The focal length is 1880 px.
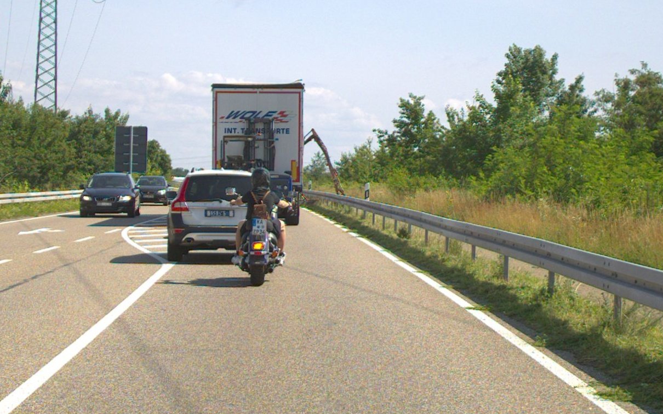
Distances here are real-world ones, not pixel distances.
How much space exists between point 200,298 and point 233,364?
24.5ft

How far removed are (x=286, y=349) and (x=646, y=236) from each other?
57.4 ft

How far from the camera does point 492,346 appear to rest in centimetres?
1648

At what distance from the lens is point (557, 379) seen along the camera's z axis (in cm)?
1401

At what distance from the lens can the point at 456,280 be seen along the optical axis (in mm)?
26456

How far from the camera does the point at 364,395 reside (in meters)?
12.8

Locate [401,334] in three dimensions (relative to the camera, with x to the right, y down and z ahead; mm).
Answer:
(655, 1189, 17640)

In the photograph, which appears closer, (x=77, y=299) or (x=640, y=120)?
(x=77, y=299)

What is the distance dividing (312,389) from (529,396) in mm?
1523

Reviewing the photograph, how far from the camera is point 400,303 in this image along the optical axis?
71.7 ft

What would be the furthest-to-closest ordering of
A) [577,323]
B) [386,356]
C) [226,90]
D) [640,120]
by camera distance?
[640,120], [226,90], [577,323], [386,356]

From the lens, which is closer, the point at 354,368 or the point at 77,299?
the point at 354,368

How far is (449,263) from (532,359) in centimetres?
1494

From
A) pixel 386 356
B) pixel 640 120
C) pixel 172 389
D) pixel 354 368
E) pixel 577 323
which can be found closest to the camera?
pixel 172 389

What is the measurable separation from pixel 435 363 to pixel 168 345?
2518 mm

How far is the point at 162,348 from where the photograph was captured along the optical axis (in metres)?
16.2

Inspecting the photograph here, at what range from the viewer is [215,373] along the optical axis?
14138mm

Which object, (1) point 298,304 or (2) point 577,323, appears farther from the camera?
(1) point 298,304

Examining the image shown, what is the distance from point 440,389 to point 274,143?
39.6 metres

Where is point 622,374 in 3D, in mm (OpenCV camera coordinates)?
(2194, 1253, 14220)

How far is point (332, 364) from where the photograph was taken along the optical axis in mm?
14891

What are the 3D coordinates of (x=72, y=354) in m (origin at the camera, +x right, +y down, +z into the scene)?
(-2.13, 1.20, 15.37)

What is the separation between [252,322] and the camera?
1887 centimetres
